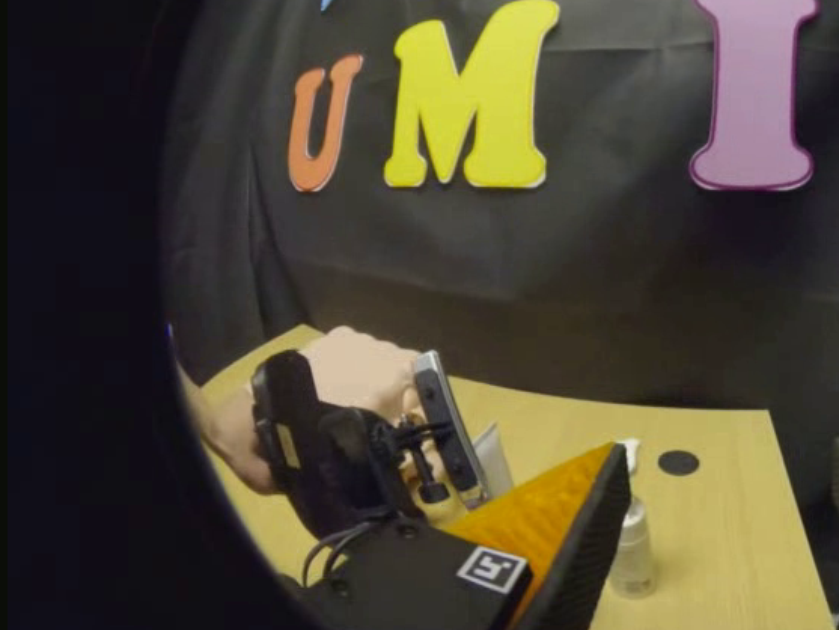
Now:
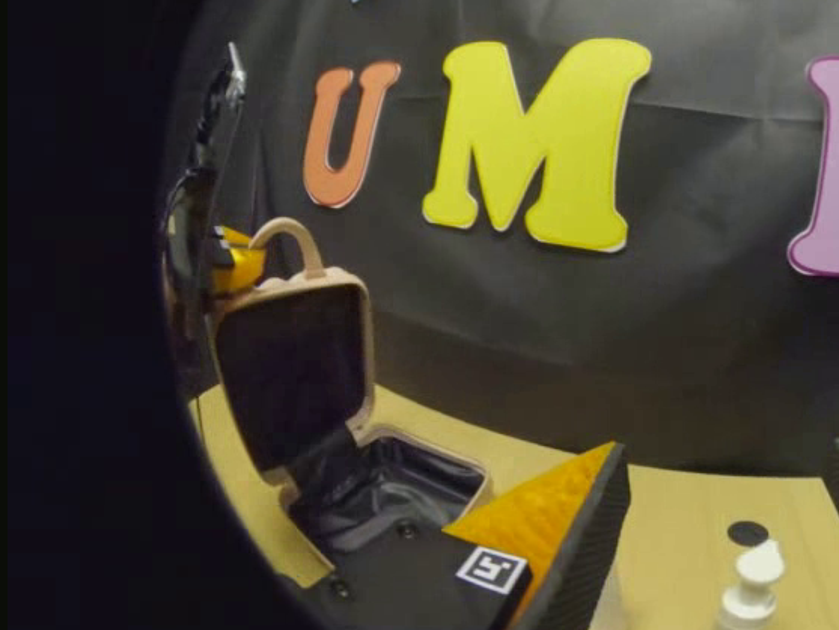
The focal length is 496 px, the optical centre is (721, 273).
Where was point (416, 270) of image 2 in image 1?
[382, 231]
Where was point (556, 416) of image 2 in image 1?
[505, 353]
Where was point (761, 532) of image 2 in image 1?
[692, 461]
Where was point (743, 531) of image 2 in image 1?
[674, 460]
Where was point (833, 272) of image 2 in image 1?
[740, 185]
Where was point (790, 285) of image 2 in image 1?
[699, 202]
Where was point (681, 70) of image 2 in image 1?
[589, 16]
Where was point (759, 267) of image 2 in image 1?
[667, 186]
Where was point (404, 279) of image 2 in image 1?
[373, 241]
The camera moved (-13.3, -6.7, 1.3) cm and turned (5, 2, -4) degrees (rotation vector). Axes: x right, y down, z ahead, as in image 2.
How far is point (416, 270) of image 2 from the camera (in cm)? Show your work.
Match in image 1: (382, 231)
Lens distortion: too large to triangulate
Depth by eye ≈ 69.2 cm
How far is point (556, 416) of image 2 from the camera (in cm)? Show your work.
Match in image 1: (505, 353)
Lens distortion: too large to triangulate
Depth by eye ≈ 73.2 cm
